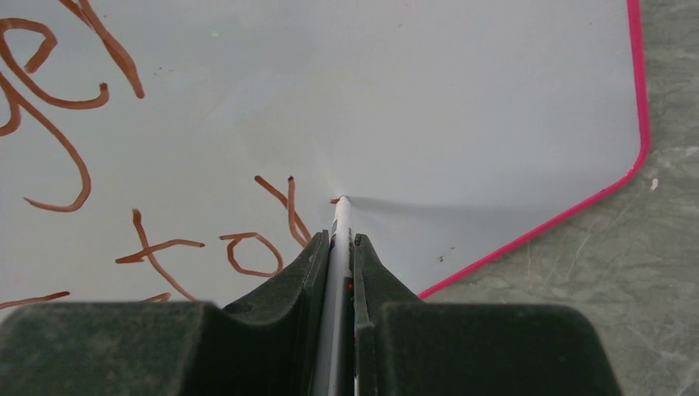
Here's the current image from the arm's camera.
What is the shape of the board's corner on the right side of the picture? Angled and rounded.
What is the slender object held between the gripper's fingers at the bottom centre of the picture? It is a white marker pen.
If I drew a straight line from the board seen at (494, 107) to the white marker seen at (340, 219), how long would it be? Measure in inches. Straight line: 3.7 inches.
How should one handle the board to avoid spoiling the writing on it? Hold it by its edges.
